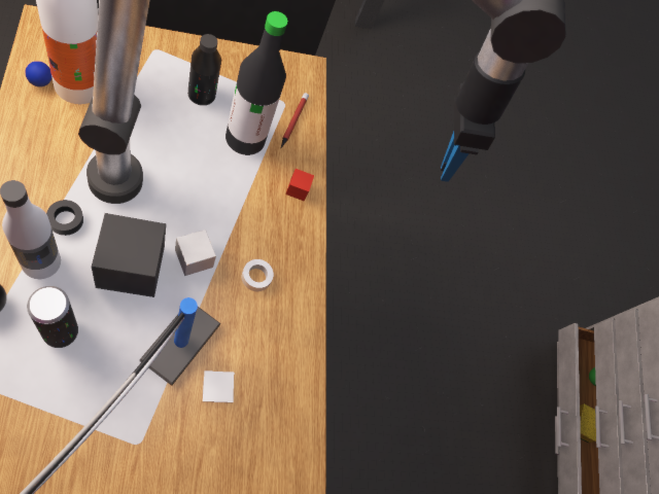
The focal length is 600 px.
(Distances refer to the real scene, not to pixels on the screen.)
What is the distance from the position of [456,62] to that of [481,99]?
205.6 centimetres

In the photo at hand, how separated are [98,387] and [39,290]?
7.25 inches

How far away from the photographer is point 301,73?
4.005ft

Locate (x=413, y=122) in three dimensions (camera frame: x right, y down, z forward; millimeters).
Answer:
(332, -494, 2421)

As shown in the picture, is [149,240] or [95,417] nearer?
[95,417]

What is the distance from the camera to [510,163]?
247.2 centimetres

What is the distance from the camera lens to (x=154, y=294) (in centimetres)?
94.8

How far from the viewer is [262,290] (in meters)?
1.006

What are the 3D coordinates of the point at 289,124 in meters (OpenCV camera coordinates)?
(-0.077, -0.236, 1.150)

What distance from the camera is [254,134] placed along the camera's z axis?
104.7cm

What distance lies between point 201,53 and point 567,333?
1.544 meters

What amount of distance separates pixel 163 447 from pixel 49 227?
356 mm

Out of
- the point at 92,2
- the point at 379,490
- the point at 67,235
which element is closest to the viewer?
the point at 92,2

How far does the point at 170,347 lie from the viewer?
91.0cm

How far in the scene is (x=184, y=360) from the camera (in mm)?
908

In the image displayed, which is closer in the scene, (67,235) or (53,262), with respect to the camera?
(53,262)

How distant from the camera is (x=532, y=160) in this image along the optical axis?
2.512m
